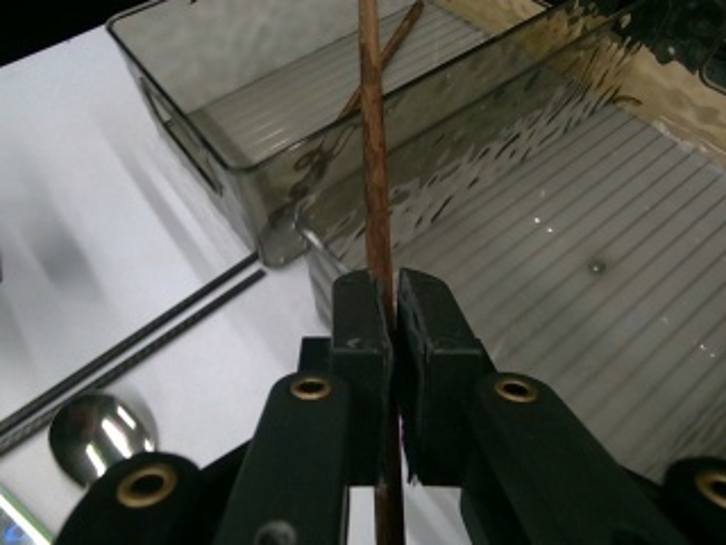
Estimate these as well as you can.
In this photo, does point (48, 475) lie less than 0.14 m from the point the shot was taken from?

no

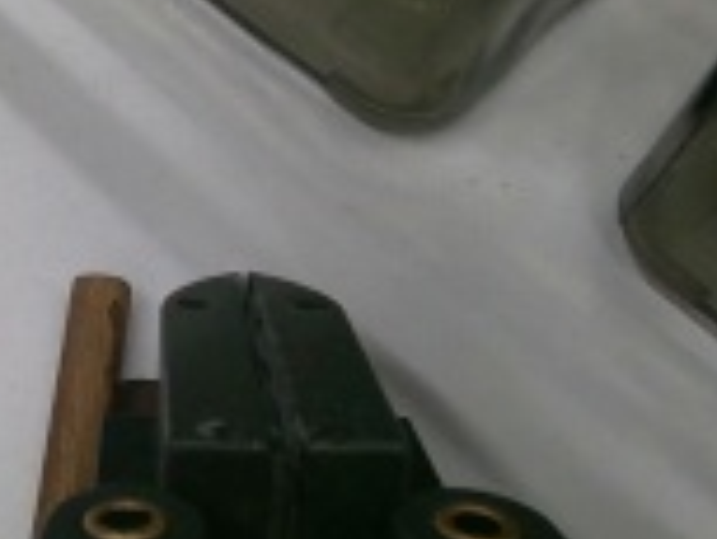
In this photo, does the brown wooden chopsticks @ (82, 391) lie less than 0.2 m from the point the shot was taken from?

yes

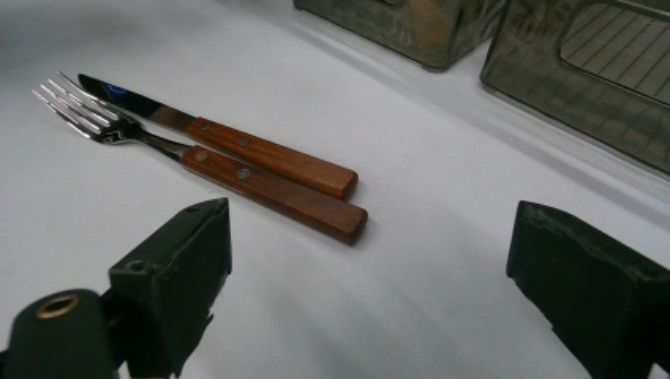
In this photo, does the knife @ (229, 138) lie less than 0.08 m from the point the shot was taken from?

no

